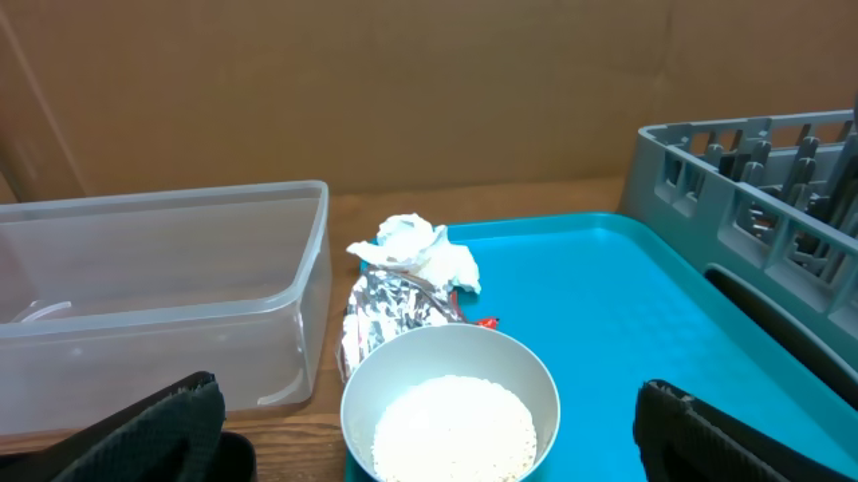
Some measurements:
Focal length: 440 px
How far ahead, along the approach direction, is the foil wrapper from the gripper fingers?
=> 20.1 cm
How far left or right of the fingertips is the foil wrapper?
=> 2.5 cm left
